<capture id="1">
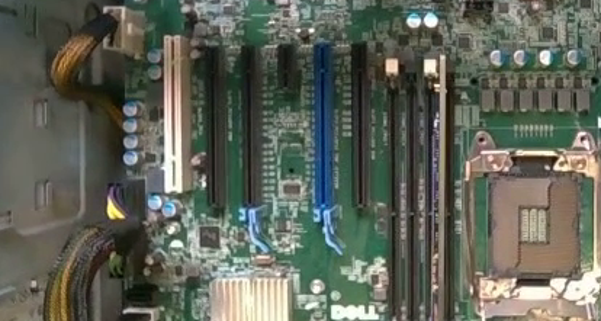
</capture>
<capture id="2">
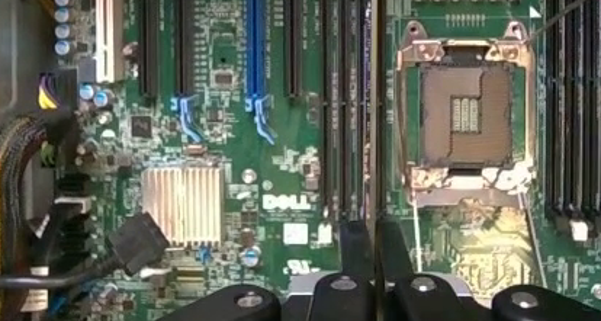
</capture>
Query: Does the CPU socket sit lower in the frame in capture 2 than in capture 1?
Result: no
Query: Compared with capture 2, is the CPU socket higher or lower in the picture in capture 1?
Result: lower
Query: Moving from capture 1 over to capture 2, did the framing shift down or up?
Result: down
